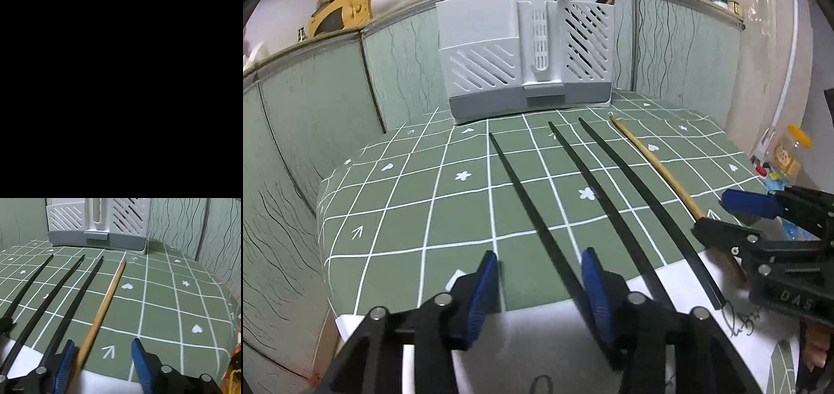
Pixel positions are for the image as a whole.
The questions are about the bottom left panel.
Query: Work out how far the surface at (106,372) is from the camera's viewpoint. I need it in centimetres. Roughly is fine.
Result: 11 cm
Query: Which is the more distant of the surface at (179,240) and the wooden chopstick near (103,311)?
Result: the surface at (179,240)
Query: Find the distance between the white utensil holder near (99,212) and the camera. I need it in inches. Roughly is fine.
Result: 10 in
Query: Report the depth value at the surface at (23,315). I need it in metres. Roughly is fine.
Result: 0.14 m
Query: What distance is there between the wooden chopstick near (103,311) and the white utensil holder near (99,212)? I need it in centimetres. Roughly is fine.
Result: 22 cm
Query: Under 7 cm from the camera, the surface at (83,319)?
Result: no
